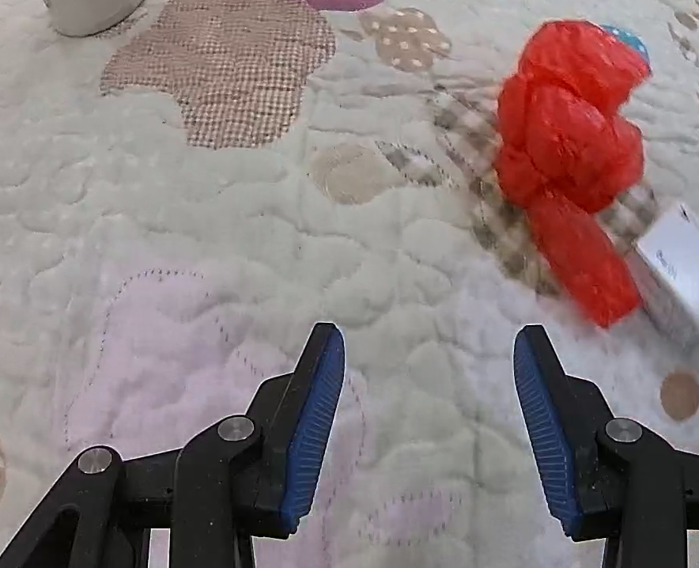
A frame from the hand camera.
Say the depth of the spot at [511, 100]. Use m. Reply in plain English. From the lens, the spot at [511, 100] is about 0.168 m away.
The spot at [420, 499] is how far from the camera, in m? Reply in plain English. The spot at [420, 499] appears at a camera distance of 0.149 m.
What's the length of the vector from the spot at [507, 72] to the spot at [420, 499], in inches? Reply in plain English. The spot at [507, 72] and the spot at [420, 499] are 7.7 in apart.
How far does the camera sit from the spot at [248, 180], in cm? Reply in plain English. The spot at [248, 180] is at a depth of 18.8 cm.
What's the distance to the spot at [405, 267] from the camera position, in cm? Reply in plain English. The estimated depth of the spot at [405, 267] from the camera is 17.8 cm.
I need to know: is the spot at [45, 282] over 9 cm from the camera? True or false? true
